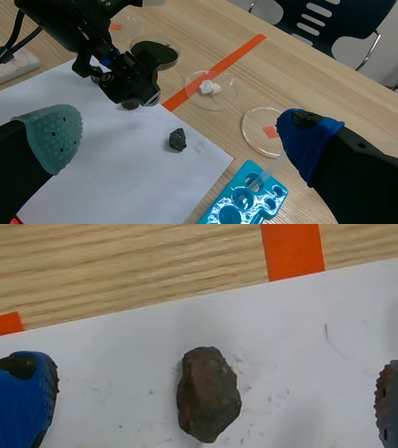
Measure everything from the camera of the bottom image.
Input: How long would the brown mineral at [208, 394] be if I held it up to a ruler (inches)? Number only.
Output: 1.2
Input: distance camera the brown mineral at [208, 394]
In inches, please. Number only.
Output: 5.1
